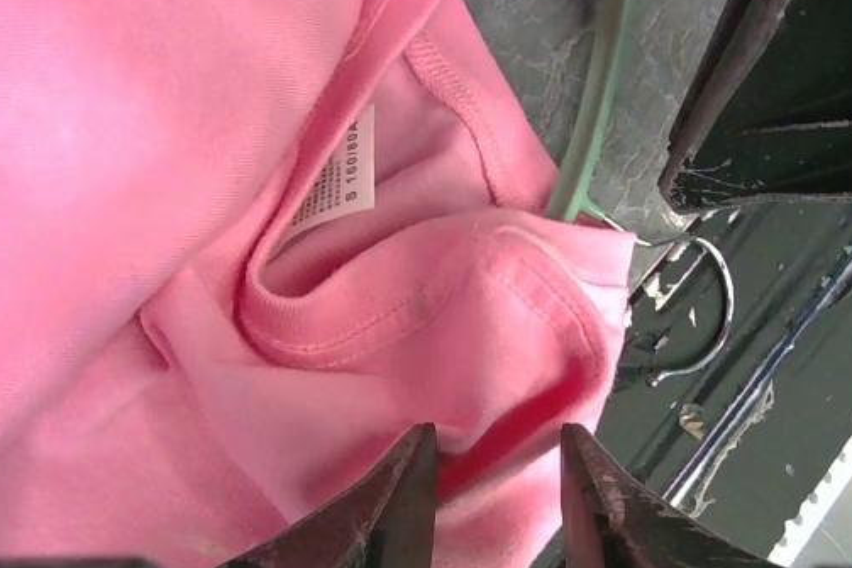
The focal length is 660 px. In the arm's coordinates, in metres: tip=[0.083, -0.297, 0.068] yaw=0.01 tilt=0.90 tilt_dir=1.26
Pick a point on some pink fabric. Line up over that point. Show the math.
Pink fabric: at (175, 387)
Going straight down, the gripper lands at: (496, 438)
Gap right in the image ≈ -0.069 m
Gap up in the image ≈ 0.011 m
Image right, in the arm's axes = (cos(yaw), sin(yaw)) = (cos(0.01), sin(0.01)) = (1.000, 0.010)
Image up, in the arm's axes = (-sin(yaw), cos(yaw)) = (-0.010, 1.000)
Move = gap right * image right + gap up * image up = -0.069 * (1.000, 0.010) + 0.011 * (-0.010, 1.000) = (-0.069, 0.010) m
New position = tip + move = (0.083, -0.297) + (-0.069, 0.010) = (0.014, -0.287) m
Distance to move = sqrt((-0.069)^2 + 0.010^2) = 0.070 m
Lined up before moving (within 0.02 m)? 0.070 >= 0.02, so no
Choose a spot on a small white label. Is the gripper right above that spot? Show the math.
Small white label: at (344, 192)
Going straight down, the gripper lands at: (496, 438)
Gap right in the image ≈ -0.029 m
Gap up in the image ≈ 0.058 m
Image right, in the arm's axes = (cos(yaw), sin(yaw)) = (cos(0.01), sin(0.01)) = (1.000, 0.010)
Image up, in the arm's axes = (-sin(yaw), cos(yaw)) = (-0.010, 1.000)
Move = gap right * image right + gap up * image up = -0.029 * (1.000, 0.010) + 0.058 * (-0.010, 1.000) = (-0.030, 0.058) m
New position = tip + move = (0.083, -0.297) + (-0.030, 0.058) = (0.053, -0.239) m
Distance to move = sqrt((-0.030)^2 + 0.058^2) = 0.065 m
Lined up (within 0.02 m)? 0.065 >= 0.02, so no
